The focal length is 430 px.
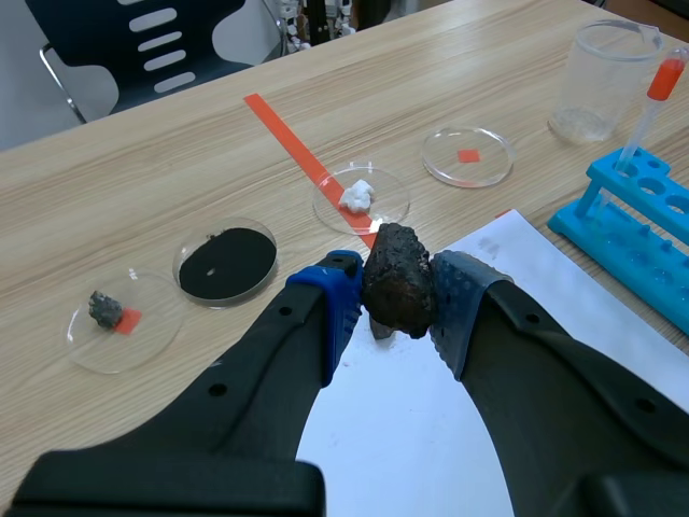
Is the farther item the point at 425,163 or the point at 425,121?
the point at 425,121

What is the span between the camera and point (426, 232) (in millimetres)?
379

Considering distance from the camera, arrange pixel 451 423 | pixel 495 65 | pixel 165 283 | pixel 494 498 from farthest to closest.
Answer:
pixel 495 65 > pixel 165 283 > pixel 451 423 > pixel 494 498

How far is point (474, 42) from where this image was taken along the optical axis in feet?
1.905

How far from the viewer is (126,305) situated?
1.123 ft

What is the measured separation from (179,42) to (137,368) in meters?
0.977

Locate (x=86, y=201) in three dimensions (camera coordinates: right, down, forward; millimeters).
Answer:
(-260, -64, 417)

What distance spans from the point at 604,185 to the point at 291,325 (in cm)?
30.8

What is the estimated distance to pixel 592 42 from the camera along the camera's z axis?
1.363ft

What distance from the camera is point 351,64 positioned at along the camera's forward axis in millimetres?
556

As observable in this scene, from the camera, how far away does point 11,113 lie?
2.700 feet

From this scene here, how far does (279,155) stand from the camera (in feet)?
1.476

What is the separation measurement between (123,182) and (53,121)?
63.1 cm

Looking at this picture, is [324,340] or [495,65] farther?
[495,65]

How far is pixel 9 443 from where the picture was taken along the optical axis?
0.280m

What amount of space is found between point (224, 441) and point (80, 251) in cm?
38.6

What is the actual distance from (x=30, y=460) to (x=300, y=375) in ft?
0.914

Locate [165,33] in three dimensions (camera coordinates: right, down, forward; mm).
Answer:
(-430, -546, 983)

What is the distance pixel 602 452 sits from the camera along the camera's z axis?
0.072 m

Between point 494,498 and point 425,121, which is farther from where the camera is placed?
point 425,121

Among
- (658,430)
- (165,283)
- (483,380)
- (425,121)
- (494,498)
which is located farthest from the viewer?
(425,121)

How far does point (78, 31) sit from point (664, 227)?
106.4cm

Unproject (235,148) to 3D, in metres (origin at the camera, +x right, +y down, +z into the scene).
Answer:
(-0.123, -0.129, 0.460)
